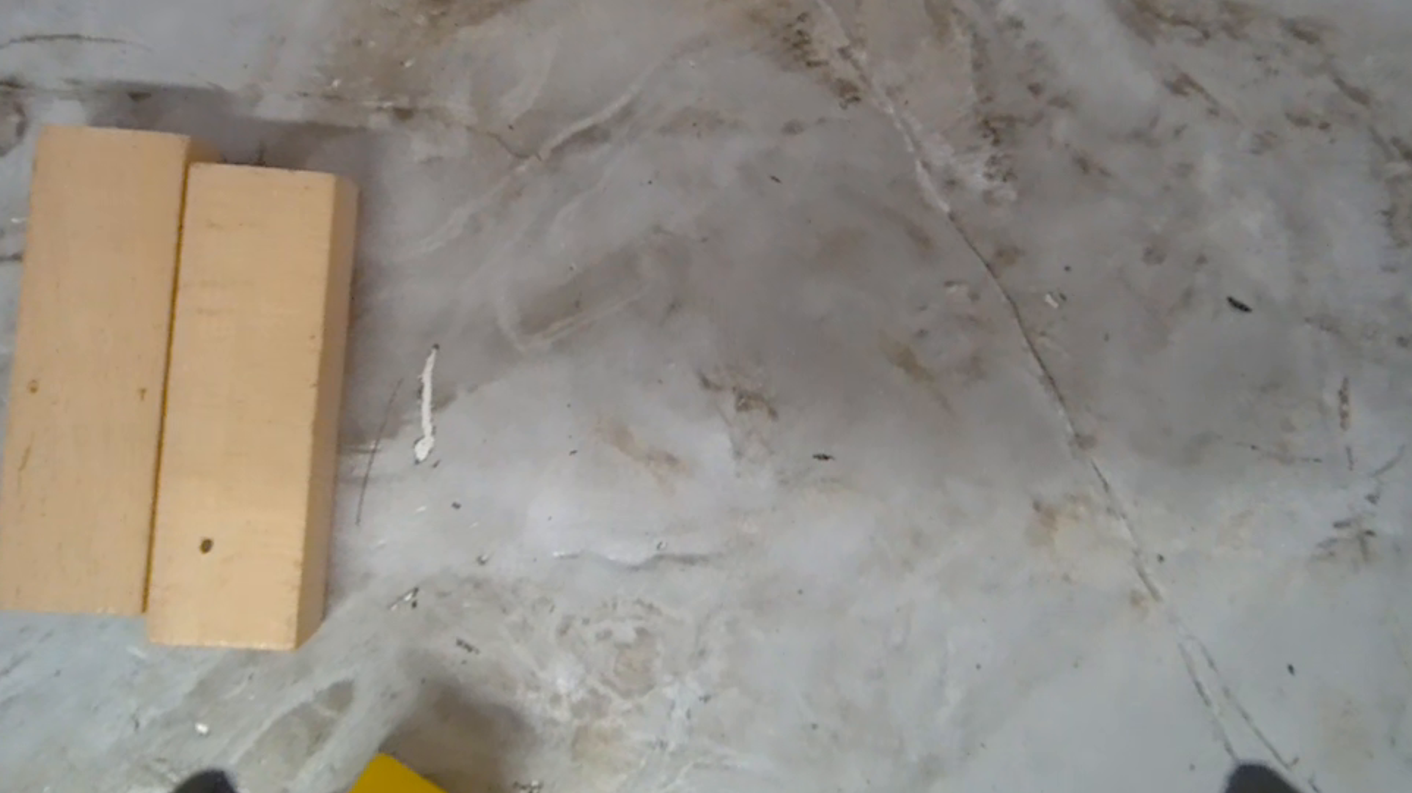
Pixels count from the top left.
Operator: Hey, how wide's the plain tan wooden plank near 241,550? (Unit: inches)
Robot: 1.1
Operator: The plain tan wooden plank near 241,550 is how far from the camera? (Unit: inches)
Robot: 6.5
